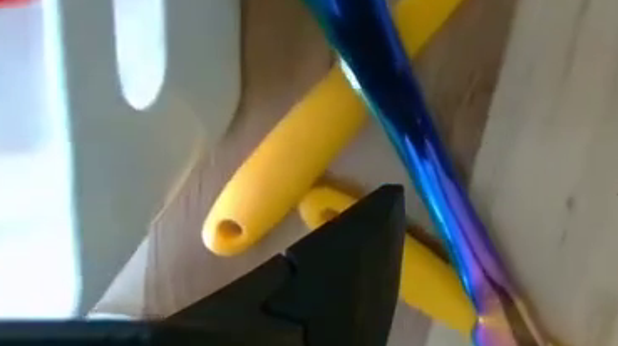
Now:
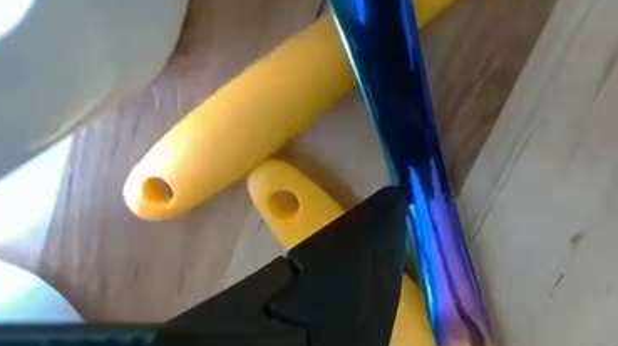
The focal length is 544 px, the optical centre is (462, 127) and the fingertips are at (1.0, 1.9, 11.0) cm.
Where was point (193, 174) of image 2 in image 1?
[255, 211]
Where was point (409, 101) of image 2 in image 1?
[415, 119]
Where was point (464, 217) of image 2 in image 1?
[478, 203]
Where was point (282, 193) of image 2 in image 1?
[328, 212]
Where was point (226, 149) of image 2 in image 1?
[278, 186]
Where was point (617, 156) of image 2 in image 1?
[590, 128]
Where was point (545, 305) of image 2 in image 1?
[557, 259]
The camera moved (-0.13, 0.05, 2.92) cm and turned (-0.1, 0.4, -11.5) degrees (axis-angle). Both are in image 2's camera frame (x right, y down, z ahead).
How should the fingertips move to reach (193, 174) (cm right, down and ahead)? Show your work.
In image 1: (255, 211)
Lens distortion: small
Without the rotation = (255, 211) rotated by (0.1, -0.4, 11.5) degrees = (238, 167)
Disparity in x = 238 - 193 = 45 px
Pixels from centre = 238 - 462 = -224 px
Depth = (focal length * move right - pixels from centre * move ahead) / disparity = (544 * (-0.13) - (-224) * 2.92) / 45 = (-70.72 - (-654.08)) / 45 = 583.36 / 45 = 13.0 cm
Right of the camera = (x - centre x) * depth / focal length = (193 - 462) * 13.0 / 544 = -6.4 cm
Down from the camera = (y - centre y) * depth / focal length = (174 - 127) * 13.0 / 544 = 1.1 cm
From the fingertips = (right, down, depth) - fingertips = (-6.4, 1.1, 13.0) - (1.0, 1.9, 11.0) = (-7.4, -0.8, 2.0) cm
If I closed now, would that point be between the fingertips? no
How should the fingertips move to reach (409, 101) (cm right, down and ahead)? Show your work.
In image 1: (415, 119)
Lens distortion: small
Without the rotation = (415, 119) rotated by (0.1, -0.4, 11.5) degrees = (414, 108)
Disparity in y = 108 - 101 = 7 px, too small to triangulate
Depth: about 11.4 cm
Right of the camera = (x - centre x) * depth / focal length = (409 - 462) * 11.4 / 544 = -1.1 cm
Down from the camera = (y - centre y) * depth / focal length = (101 - 127) * 11.4 / 544 = -0.5 cm
From the fingertips = (right, down, depth) - fingertips = (-1.1, -0.5, 11.4) - (1.0, 1.9, 11.0) = (-2.1, -2.4, 0.4) cm
If I closed now, would that point be between the fingertips? no
